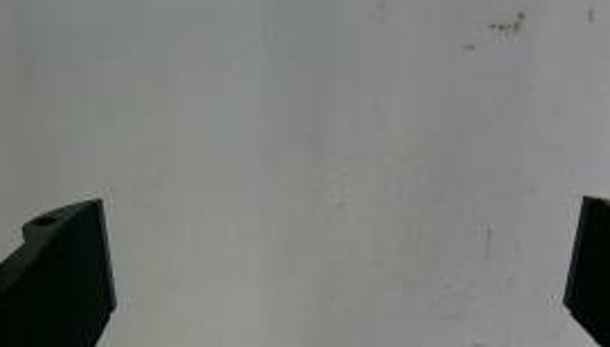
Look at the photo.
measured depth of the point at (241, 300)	23 cm
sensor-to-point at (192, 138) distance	22 cm
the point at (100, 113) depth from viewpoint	21 cm
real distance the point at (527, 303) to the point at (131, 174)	20 cm
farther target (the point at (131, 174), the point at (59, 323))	the point at (131, 174)
